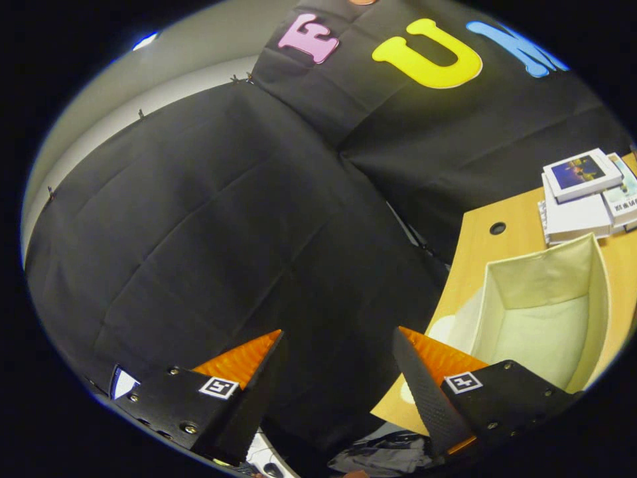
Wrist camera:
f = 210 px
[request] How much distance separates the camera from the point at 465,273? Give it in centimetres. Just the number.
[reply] 48.6
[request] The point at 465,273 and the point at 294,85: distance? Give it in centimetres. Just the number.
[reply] 94.8
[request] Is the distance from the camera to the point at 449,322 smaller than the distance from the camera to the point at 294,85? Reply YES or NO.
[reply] YES.
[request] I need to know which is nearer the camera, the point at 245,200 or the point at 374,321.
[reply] point at 245,200
